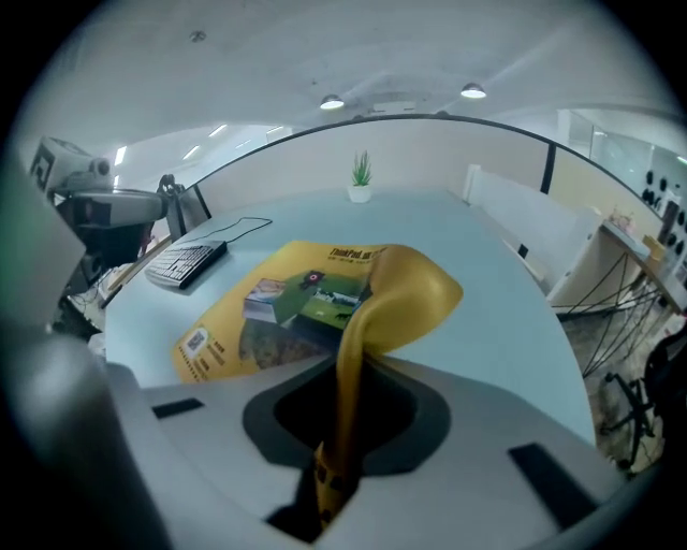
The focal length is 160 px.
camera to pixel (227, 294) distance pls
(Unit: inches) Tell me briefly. Pixel (227, 294) sits 7.5 inches from the camera.
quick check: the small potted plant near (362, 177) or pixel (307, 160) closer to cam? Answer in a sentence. Of the small potted plant near (362, 177) and pixel (307, 160), the camera is closer to the small potted plant near (362, 177).
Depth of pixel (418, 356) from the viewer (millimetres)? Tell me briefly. Pixel (418, 356) lies at roughly 119 millimetres from the camera.
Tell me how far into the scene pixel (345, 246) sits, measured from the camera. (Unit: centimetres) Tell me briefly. Along the camera's viewing axis, pixel (345, 246) is 23.8 centimetres out.
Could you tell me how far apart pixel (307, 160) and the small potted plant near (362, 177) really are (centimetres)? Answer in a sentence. Measured in 3D, the distance from pixel (307, 160) to the small potted plant near (362, 177) is 34.9 centimetres.
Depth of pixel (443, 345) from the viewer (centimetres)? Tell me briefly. The range from the camera to pixel (443, 345) is 11.0 centimetres.
